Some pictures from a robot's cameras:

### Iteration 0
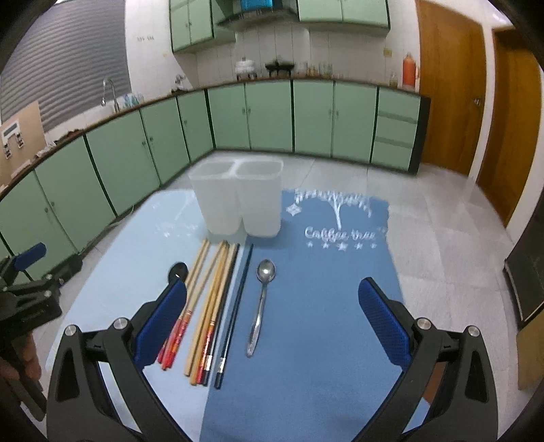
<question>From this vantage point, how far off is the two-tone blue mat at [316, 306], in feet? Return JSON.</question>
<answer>{"result_ft": 0.9}</answer>
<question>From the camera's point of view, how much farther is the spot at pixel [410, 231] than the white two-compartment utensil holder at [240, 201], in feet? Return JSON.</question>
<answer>{"result_ft": 2.4}</answer>
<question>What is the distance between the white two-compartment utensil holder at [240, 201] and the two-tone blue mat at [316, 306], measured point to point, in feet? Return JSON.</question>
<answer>{"result_ft": 0.7}</answer>

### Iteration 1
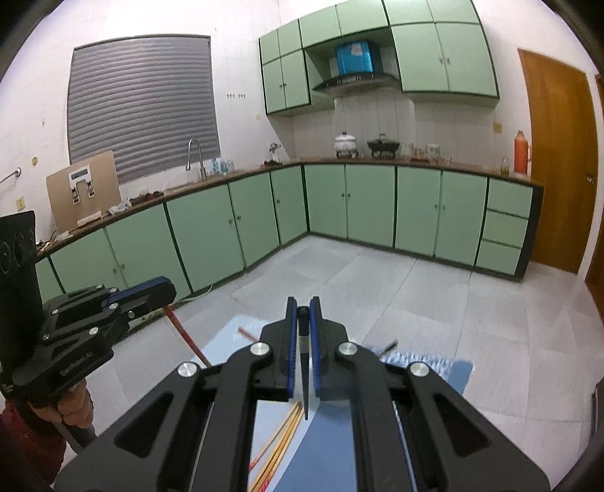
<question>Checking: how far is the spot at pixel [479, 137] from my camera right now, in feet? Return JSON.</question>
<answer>{"result_ft": 4.7}</answer>
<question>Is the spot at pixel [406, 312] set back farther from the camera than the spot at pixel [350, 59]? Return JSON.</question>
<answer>{"result": false}</answer>

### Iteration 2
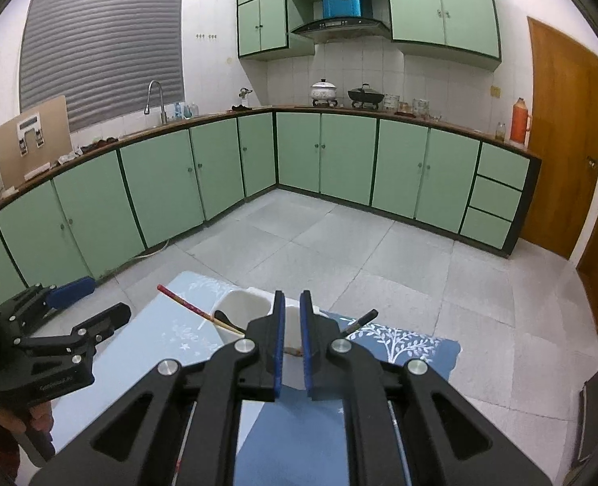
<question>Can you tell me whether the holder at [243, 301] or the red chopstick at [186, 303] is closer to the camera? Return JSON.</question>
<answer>{"result": "red chopstick"}</answer>

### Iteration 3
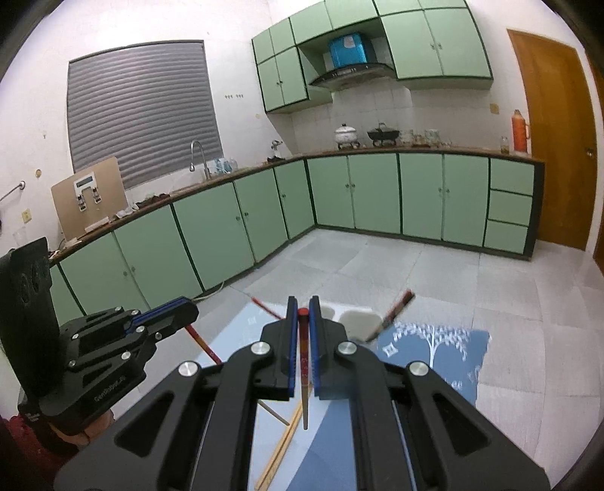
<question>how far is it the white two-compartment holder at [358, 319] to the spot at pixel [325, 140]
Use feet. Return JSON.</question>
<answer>{"result_ft": 8.4}</answer>
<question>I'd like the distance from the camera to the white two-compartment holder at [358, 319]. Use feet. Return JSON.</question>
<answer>{"result_ft": 1.2}</answer>
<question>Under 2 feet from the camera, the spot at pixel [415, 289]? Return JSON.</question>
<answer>{"result": false}</answer>
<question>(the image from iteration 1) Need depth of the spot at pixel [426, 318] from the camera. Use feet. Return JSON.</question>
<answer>{"result_ft": 3.9}</answer>
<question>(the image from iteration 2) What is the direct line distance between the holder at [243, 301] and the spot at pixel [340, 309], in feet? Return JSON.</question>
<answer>{"result_ft": 2.8}</answer>
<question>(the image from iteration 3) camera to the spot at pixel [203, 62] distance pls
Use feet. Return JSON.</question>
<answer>{"result_ft": 5.3}</answer>
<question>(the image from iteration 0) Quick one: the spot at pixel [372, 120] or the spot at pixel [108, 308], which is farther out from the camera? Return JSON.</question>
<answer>{"result": "spot at pixel [372, 120]"}</answer>
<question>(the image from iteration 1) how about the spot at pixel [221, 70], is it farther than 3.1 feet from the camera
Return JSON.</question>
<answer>{"result": true}</answer>
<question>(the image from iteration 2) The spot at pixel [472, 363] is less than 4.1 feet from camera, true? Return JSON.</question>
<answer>{"result": true}</answer>
